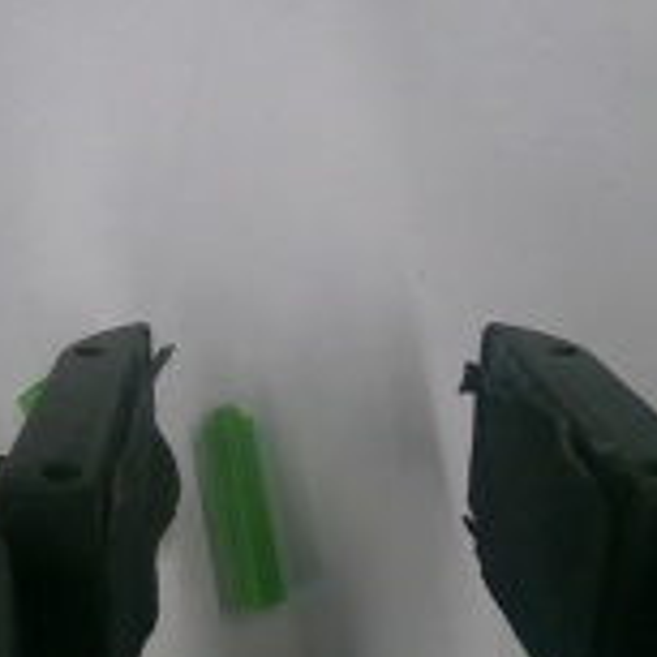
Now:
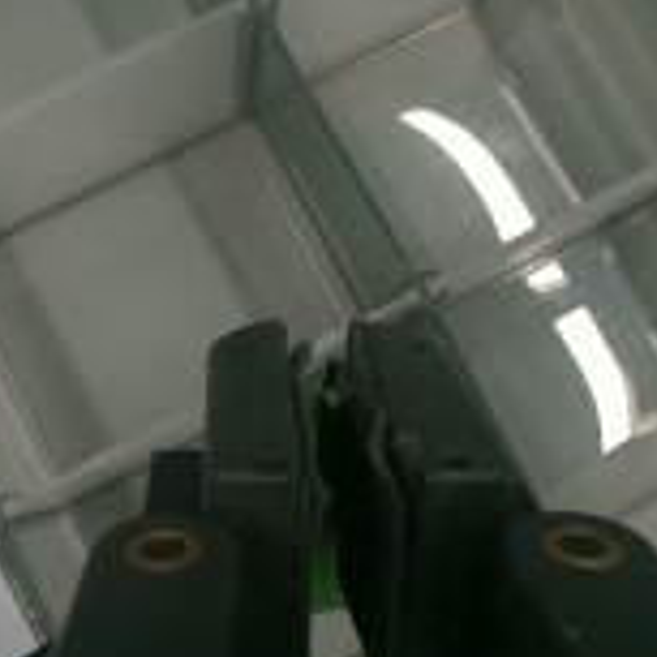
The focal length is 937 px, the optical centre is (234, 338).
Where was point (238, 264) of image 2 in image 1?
out of view
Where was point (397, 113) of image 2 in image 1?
out of view
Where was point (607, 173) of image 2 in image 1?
out of view
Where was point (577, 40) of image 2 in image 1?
out of view
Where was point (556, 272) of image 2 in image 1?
out of view
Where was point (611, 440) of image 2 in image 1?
out of view
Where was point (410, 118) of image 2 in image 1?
out of view
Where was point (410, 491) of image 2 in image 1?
on the gripper
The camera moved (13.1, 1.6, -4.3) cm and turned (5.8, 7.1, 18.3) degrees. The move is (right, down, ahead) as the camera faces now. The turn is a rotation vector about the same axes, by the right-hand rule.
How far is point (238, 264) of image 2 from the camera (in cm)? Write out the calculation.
In image 1: out of view, so can't triangulate
Estimated depth: about 16.8 cm
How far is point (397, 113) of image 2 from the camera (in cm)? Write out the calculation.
In image 1: out of view, so can't triangulate
Estimated depth: about 17.2 cm
